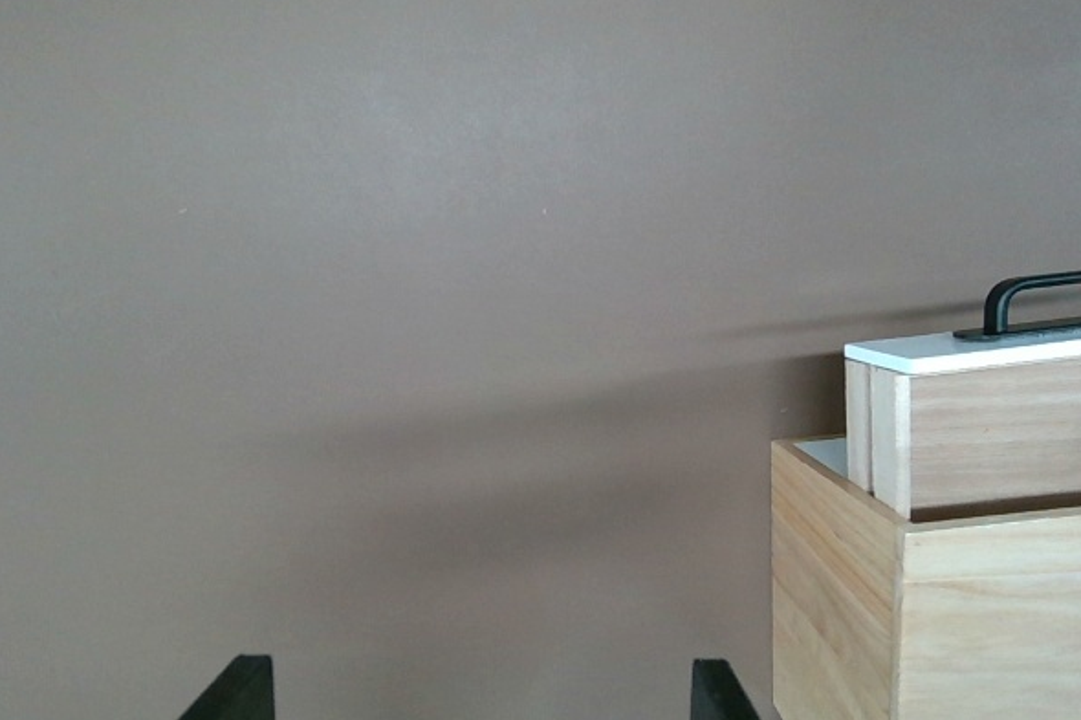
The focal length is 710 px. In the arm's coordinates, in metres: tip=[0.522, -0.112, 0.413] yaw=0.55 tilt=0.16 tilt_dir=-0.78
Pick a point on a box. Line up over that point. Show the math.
Box: pixel (940, 645)
Going straight down, the gripper lands at: (495, 357)
Offset right in the image: about 0.260 m
Offset up in the image: about -0.144 m
Image right, in the arm's axes = (cos(yaw), sin(yaw)) = (cos(0.55), sin(0.55)) = (0.853, 0.523)
Image up, in the arm's axes = (-sin(yaw), cos(yaw)) = (-0.523, 0.853)
Move = offset right * image right + offset up * image up = 0.260 * (0.853, 0.523) + (-0.144) * (-0.523, 0.853) = (0.297, 0.013) m
New position = tip + move = (0.522, -0.112) + (0.297, 0.013) = (0.819, -0.099) m
Distance to move = sqrt(0.297^2 + 0.013^2) = 0.297 m
Lined up before the move (within 0.02 m)? 0.297 >= 0.02, so no
